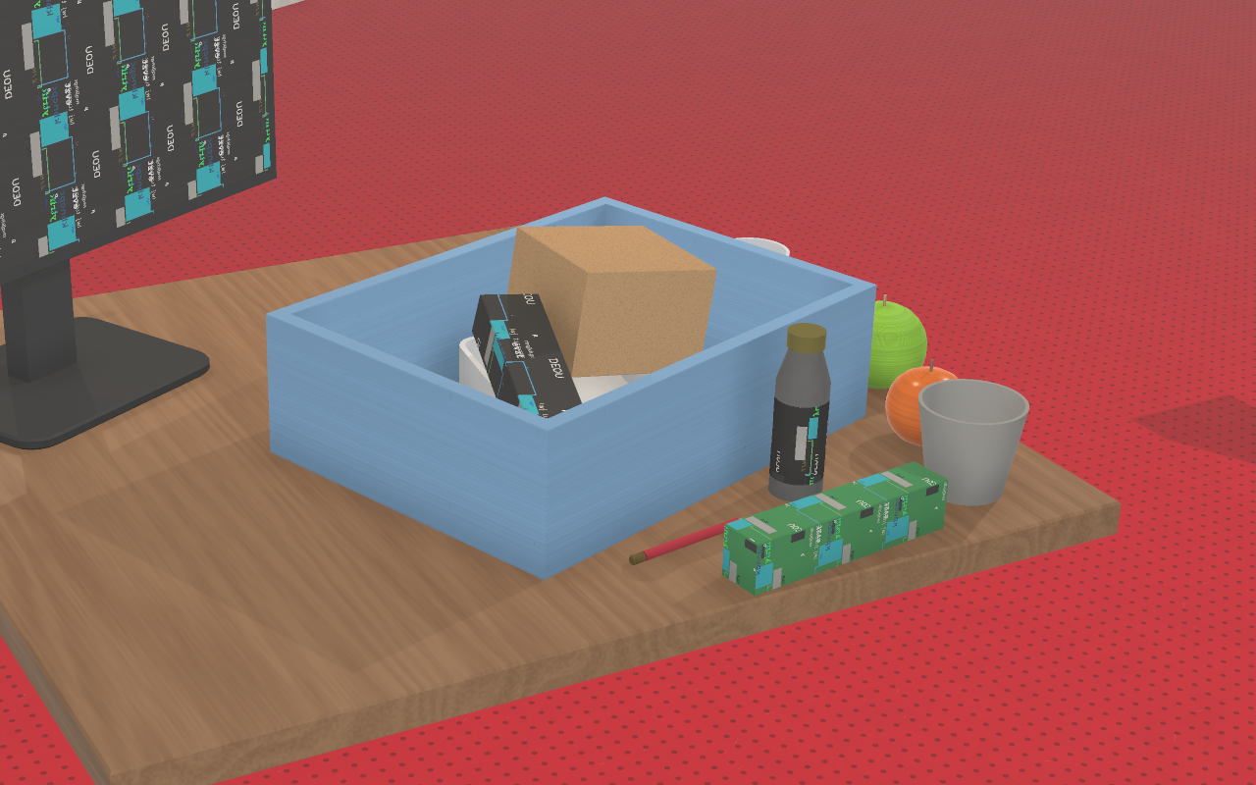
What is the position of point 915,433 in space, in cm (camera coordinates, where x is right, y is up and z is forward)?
(23.4, -3.3, 182.5)

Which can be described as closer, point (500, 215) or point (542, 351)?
point (542, 351)

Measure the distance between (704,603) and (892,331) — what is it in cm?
41.1

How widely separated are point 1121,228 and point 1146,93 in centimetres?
93.2

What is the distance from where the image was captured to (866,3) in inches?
224.05

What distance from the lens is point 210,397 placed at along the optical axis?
1.889 m

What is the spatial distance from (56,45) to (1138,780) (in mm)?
1455

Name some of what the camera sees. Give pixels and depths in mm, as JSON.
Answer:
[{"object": "bottle", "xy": [800, 415], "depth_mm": 1720}, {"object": "pen", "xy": [679, 543], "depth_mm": 1669}]

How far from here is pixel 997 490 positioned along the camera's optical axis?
69.22 inches

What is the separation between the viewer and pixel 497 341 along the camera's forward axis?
1743 millimetres

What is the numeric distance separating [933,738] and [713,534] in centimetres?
99.2

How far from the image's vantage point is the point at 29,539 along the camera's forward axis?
1652 mm

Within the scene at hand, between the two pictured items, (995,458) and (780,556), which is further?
(995,458)

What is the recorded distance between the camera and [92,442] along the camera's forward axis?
1804mm

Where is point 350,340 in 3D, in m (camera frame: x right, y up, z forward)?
(-0.211, 0.039, 1.707)

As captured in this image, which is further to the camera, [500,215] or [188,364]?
[500,215]

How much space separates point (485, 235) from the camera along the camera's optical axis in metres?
2.269

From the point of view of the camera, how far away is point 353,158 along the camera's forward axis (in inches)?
174.23
